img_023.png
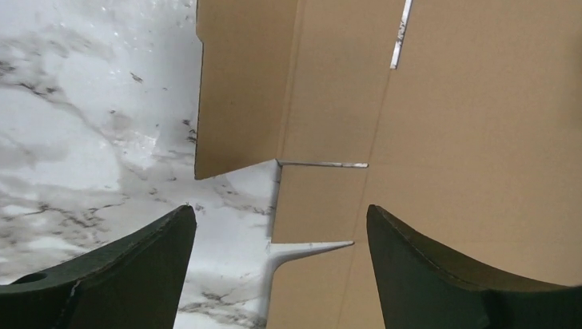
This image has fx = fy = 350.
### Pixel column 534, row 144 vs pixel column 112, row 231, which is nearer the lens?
pixel column 112, row 231

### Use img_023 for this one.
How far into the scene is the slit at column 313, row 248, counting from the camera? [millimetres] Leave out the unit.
238

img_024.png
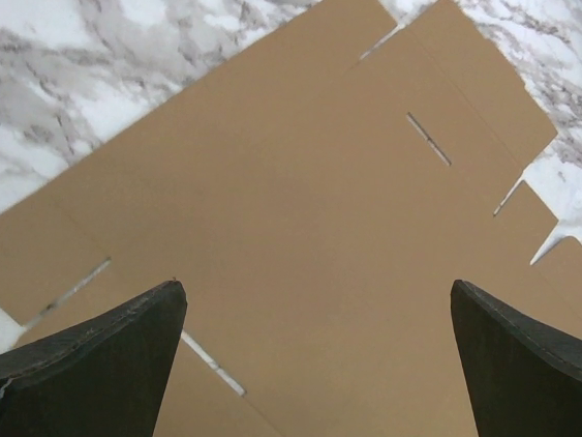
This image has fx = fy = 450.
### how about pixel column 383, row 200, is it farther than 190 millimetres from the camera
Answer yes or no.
yes

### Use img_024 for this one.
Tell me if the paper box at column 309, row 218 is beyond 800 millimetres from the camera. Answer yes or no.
no

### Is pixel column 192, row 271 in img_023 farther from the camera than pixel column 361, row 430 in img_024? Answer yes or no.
no

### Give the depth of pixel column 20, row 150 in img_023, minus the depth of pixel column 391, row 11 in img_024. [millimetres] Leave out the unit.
-233

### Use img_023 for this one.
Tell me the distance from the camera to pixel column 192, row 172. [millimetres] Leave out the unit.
203

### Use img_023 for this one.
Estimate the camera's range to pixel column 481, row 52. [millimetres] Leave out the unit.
213

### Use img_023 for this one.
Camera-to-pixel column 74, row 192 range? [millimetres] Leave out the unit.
193

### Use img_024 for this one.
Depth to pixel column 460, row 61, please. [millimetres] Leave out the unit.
424

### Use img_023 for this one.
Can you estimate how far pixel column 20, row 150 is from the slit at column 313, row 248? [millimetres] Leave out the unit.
179

